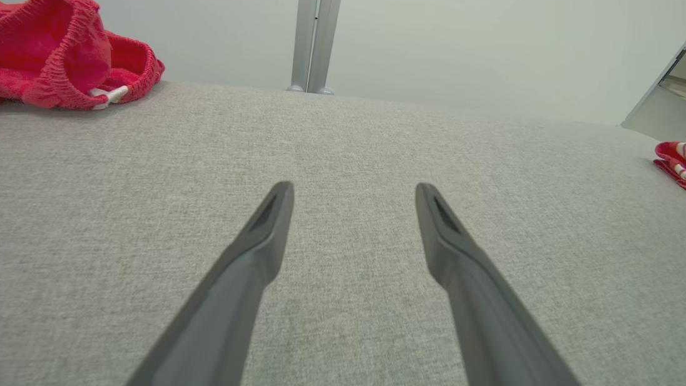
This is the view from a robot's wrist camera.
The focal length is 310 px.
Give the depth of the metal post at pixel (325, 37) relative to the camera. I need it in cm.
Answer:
approx. 57.5 cm
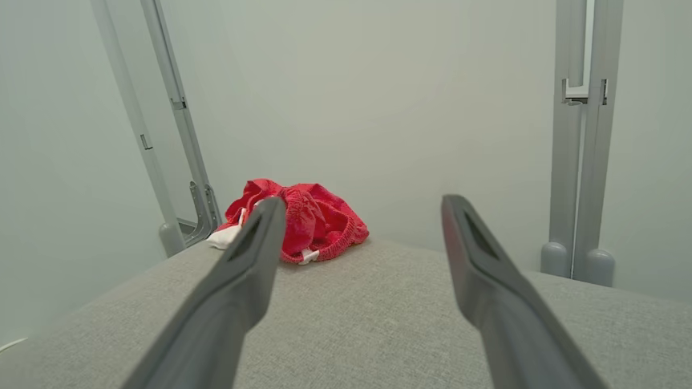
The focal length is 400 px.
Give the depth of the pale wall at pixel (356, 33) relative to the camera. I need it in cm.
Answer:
approx. 71.6 cm
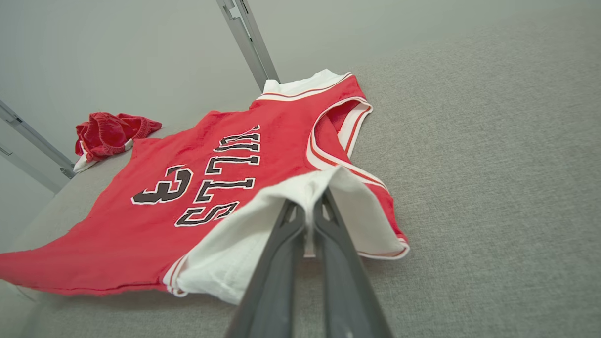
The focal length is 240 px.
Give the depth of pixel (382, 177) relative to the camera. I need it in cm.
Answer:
approx. 21.6 cm
